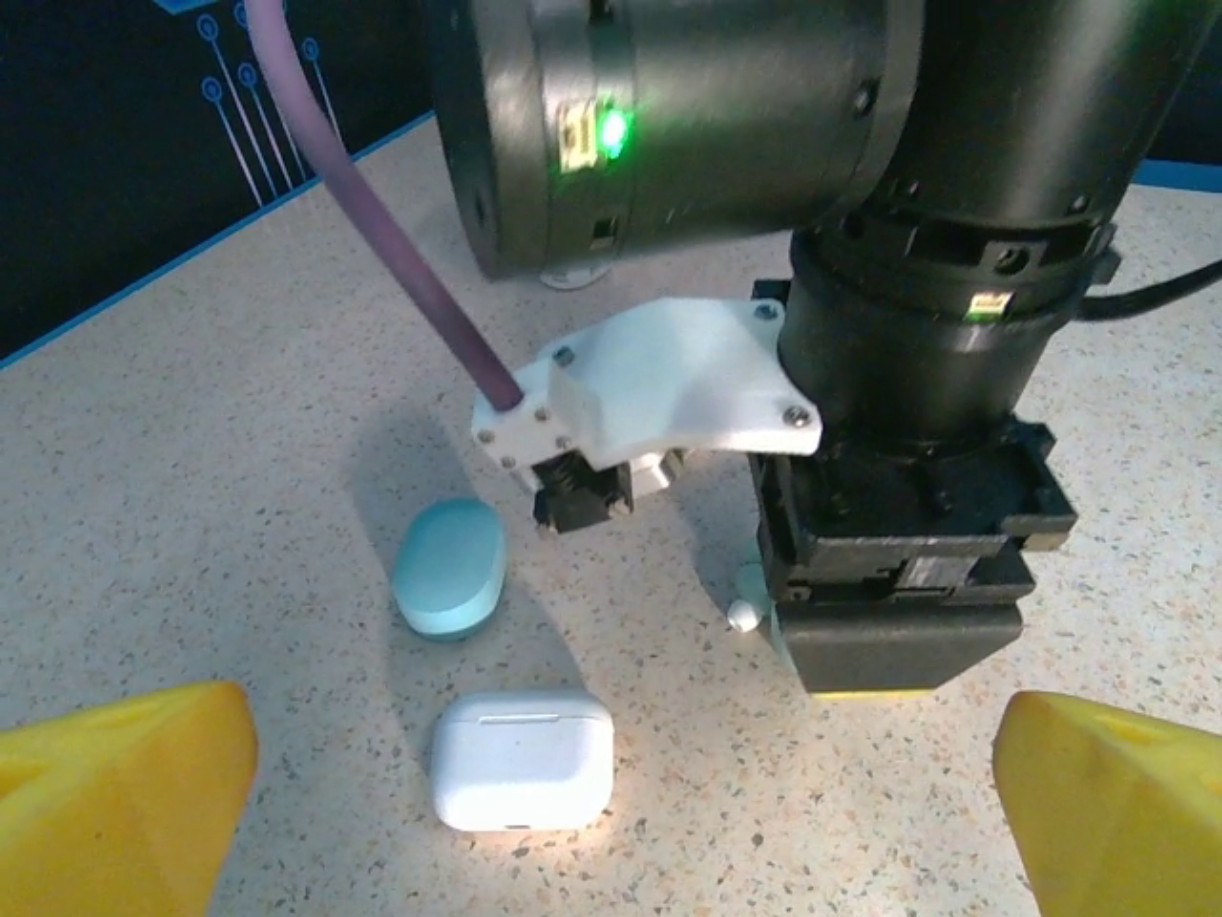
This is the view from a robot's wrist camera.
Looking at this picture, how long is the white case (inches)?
The longest side of the white case is approximately 2.3 inches.
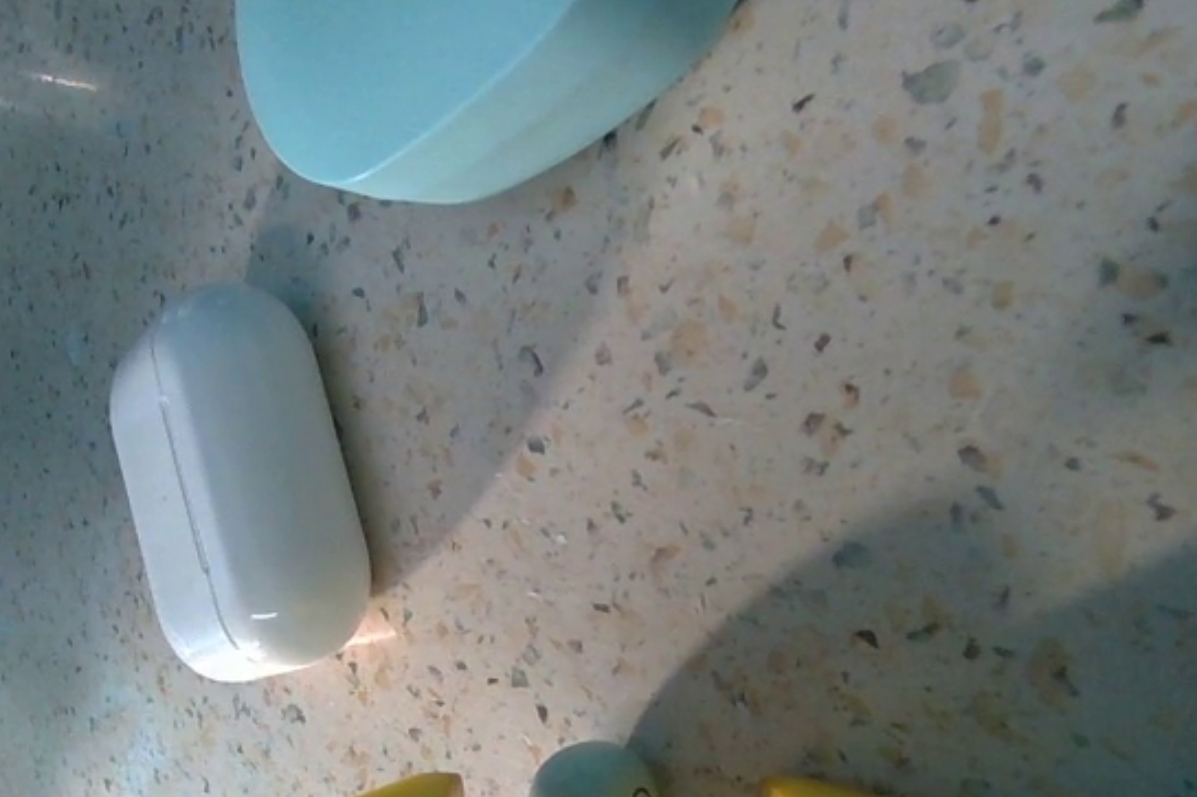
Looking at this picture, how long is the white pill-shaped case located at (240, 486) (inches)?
The longest side of the white pill-shaped case located at (240, 486) is approximately 2.2 inches.
